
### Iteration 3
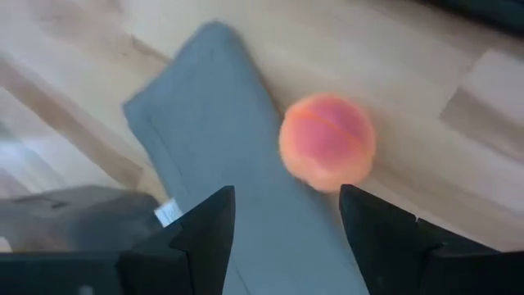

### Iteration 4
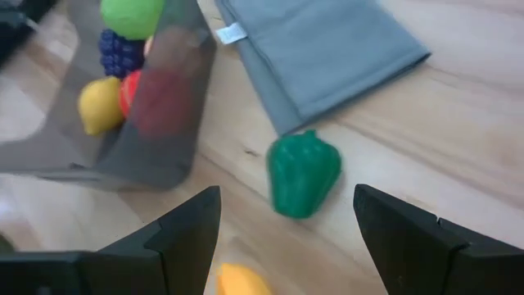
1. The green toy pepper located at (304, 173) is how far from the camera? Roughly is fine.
16 cm.
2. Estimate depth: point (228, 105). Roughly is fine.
It's 25 cm away.
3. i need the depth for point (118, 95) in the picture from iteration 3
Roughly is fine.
It's 24 cm away.
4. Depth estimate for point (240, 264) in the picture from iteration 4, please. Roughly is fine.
I'd estimate 19 cm.
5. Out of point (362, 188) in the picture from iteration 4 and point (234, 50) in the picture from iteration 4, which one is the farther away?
Point (234, 50) in the picture from iteration 4, by depth.
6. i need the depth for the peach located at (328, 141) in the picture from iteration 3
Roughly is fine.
Looks like 13 cm.
